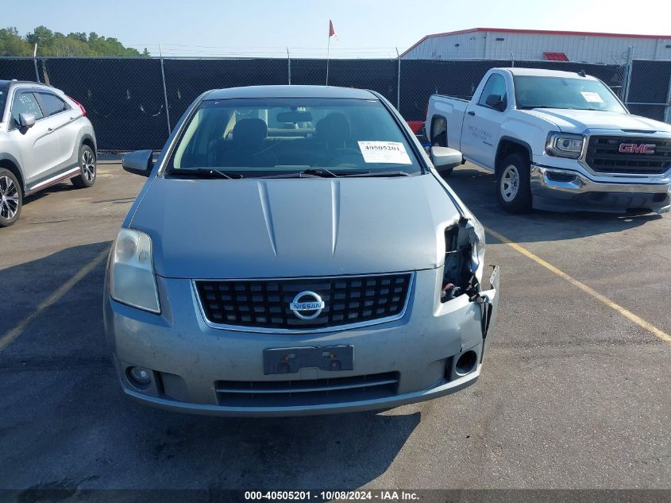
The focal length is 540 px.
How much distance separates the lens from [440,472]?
2.60m

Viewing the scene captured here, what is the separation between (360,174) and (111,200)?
6470mm

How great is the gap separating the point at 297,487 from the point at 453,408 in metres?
1.06

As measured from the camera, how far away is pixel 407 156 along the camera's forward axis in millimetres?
3734

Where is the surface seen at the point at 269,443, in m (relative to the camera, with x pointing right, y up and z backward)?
(-0.34, -0.99, -2.79)

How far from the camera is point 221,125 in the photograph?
3977mm

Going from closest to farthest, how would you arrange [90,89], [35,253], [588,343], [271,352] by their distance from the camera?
[271,352] → [588,343] → [35,253] → [90,89]

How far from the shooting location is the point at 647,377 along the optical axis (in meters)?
3.42

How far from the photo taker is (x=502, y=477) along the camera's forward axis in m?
2.55

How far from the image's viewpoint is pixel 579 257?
5770 millimetres

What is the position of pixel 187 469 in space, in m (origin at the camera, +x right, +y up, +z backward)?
(-0.72, -1.05, -2.61)

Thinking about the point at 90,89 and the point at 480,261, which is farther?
the point at 90,89

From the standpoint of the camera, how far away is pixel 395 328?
2416mm

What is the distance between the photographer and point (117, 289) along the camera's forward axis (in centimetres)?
260

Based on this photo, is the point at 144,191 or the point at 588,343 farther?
the point at 588,343

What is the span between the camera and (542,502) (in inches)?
94.3

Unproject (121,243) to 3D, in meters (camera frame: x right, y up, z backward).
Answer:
(-1.09, 0.04, -2.76)

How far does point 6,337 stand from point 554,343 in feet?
13.1

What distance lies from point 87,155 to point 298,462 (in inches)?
335

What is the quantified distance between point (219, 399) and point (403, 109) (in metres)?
13.3

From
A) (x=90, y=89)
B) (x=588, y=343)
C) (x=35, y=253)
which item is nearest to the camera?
(x=588, y=343)

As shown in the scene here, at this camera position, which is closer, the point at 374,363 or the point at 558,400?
the point at 374,363

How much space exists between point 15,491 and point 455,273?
7.62 feet
